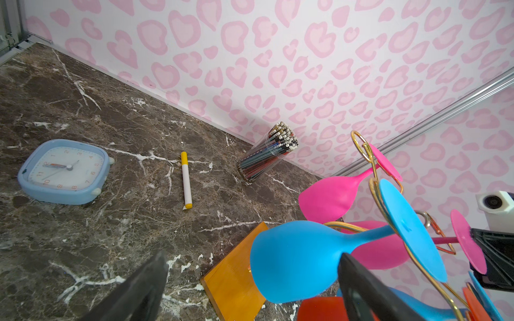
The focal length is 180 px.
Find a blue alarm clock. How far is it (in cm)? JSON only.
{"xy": [64, 171], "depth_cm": 27.6}
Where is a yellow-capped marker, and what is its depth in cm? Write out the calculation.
Pixel: (185, 181)
Edge pixels: (184, 151), (188, 209)
Apparent span = √((188 - 184)² + (209 - 151)²) = 58 px
Real span ≈ 13.9 cm
Depth = focal length × real span / apparent span = 180 × 13.9 / 58 = 43.1 cm
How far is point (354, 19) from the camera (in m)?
0.456
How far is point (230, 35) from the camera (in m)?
0.452
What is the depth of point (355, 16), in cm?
45.3
